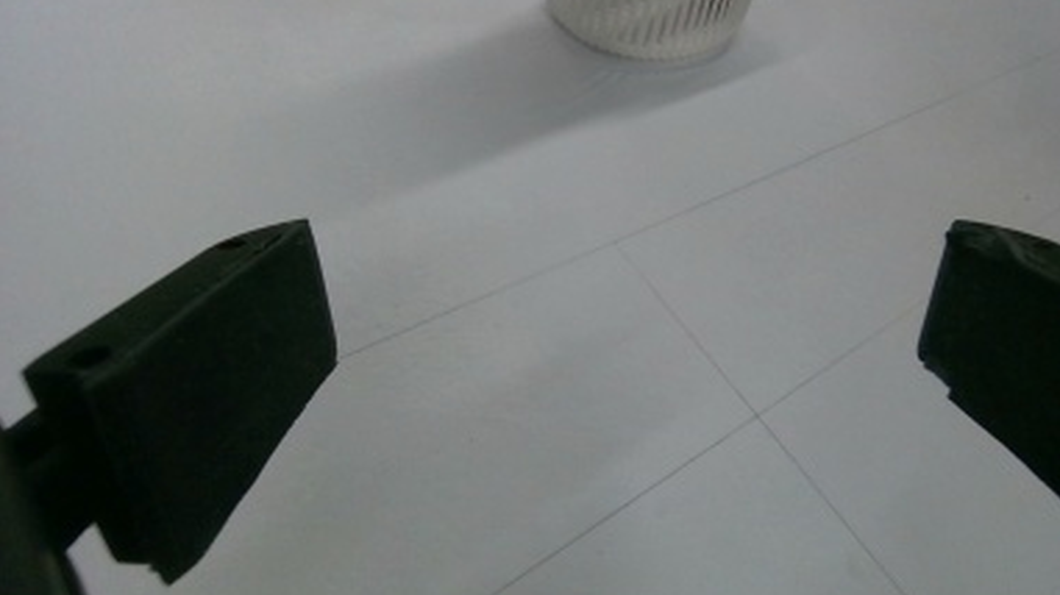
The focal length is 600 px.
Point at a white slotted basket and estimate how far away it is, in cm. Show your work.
Position in the image: (646, 12)
Opposite edges: (552, 11), (747, 11)
Size in pixels = 747 - 552 = 195 px
True size ≈ 11.0 cm
Depth = focal length · true size / size in pixels = 600 · 11.0 / 195 = 33.8 cm
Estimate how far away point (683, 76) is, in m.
0.340
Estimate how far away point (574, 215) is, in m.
0.265
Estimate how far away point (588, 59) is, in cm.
33.5
